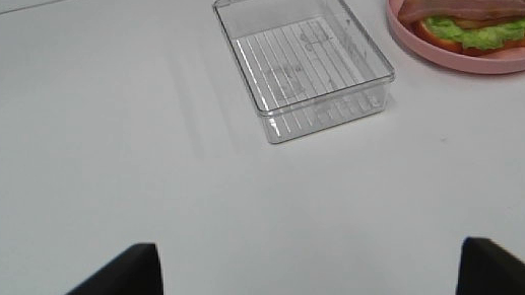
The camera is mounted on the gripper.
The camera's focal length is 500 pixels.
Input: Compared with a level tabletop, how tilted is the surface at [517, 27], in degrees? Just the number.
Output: 9
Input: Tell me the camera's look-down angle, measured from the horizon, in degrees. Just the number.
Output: 49
